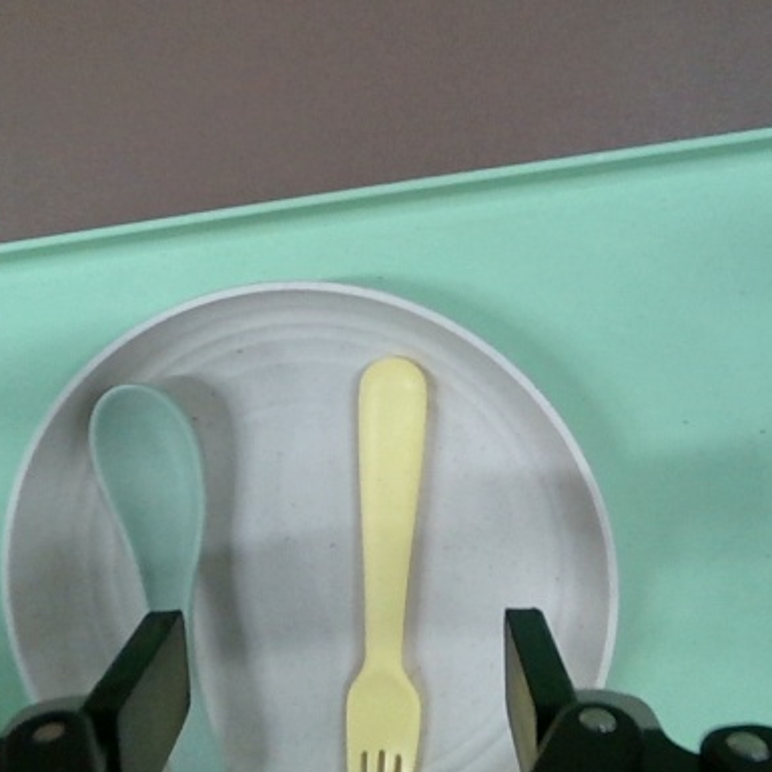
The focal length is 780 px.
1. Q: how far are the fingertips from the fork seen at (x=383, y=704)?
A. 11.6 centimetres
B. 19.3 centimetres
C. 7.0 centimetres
A. 11.6 centimetres
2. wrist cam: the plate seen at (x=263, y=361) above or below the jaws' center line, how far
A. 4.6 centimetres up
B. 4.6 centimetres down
A. 4.6 centimetres up
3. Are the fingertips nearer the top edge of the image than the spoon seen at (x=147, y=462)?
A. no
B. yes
A. no
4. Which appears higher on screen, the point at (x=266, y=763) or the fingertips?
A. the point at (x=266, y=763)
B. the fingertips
B. the fingertips
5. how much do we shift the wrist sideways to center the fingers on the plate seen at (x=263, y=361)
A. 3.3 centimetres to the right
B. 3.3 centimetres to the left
B. 3.3 centimetres to the left
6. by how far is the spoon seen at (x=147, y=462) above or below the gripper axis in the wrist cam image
1.5 centimetres up
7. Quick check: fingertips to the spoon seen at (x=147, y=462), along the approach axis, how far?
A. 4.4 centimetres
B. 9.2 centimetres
B. 9.2 centimetres
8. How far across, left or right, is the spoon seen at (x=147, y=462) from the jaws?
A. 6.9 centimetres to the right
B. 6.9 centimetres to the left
B. 6.9 centimetres to the left
